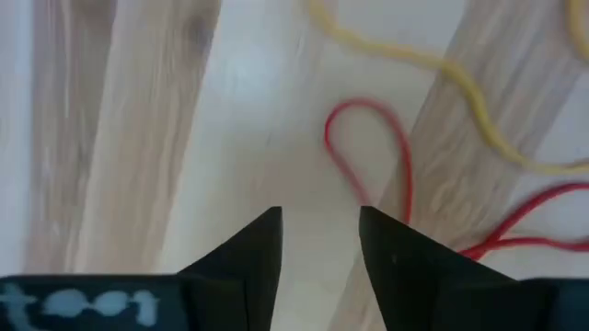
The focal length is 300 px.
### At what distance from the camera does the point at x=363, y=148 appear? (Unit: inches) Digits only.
4.8

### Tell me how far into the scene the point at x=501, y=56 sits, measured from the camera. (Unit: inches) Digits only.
4.2

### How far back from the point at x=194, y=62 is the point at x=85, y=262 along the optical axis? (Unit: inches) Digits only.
1.3

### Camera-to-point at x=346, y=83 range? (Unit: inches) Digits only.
4.6

